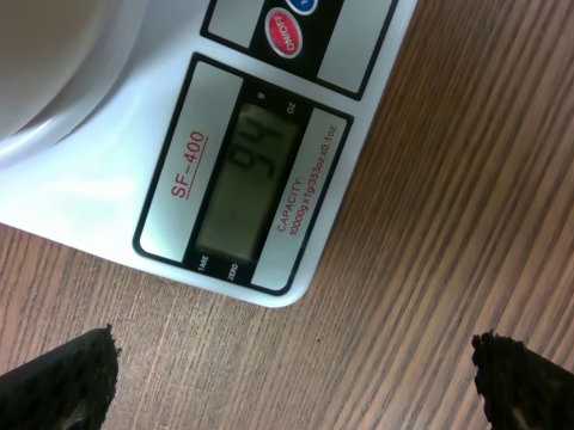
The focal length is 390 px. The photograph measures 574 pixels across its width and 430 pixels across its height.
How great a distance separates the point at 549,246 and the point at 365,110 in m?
0.097

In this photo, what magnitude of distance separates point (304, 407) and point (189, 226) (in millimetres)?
92

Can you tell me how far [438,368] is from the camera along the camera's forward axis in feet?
0.524

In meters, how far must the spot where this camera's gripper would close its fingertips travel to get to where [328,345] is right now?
0.068

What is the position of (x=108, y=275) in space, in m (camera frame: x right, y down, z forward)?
(-0.070, 0.024, 0.155)

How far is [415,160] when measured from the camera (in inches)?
5.83

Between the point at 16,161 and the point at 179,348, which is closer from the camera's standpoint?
the point at 16,161

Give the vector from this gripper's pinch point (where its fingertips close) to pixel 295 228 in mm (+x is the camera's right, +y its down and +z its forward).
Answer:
(-1, -29, 40)

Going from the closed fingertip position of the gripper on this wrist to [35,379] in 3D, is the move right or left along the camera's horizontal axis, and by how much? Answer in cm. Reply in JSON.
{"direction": "left", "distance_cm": 4.9}

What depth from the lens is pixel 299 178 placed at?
0.434 ft

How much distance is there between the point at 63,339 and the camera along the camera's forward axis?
0.159m

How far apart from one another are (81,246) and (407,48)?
0.134 meters

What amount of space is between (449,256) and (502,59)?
0.078 m

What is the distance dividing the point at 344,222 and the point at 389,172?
26 millimetres

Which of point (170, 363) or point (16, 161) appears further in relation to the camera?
point (170, 363)

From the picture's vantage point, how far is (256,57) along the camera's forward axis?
0.124 metres

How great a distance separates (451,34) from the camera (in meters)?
0.142

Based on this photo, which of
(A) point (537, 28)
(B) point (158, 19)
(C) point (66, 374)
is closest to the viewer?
(C) point (66, 374)

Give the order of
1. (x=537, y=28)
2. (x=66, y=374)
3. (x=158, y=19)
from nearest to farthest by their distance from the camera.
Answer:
(x=66, y=374)
(x=158, y=19)
(x=537, y=28)

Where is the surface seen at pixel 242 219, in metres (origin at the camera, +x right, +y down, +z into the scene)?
(-0.015, 0.001, 0.133)

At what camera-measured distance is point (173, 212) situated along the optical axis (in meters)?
0.130

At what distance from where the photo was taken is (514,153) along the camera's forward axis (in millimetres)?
147

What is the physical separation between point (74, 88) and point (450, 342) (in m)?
0.163

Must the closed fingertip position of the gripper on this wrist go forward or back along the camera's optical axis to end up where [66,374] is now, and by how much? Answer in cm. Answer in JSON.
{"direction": "back", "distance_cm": 1.7}

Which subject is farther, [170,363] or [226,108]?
[170,363]

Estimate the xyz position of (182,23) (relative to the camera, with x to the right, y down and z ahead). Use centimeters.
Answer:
(-3.2, -5.9, 12.0)

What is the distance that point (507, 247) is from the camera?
0.500ft
